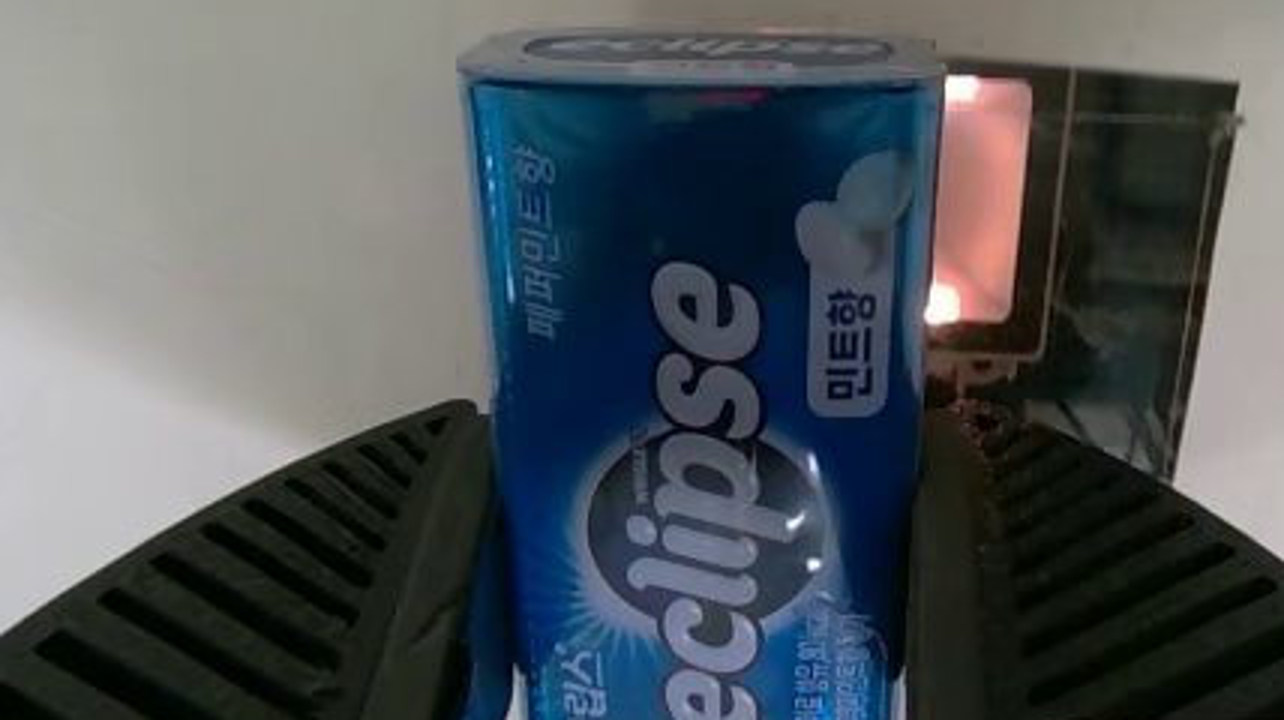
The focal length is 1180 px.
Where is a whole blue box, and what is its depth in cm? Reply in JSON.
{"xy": [703, 199], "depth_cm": 9.5}
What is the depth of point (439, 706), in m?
0.08
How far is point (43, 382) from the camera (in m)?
0.14
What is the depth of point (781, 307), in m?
0.10
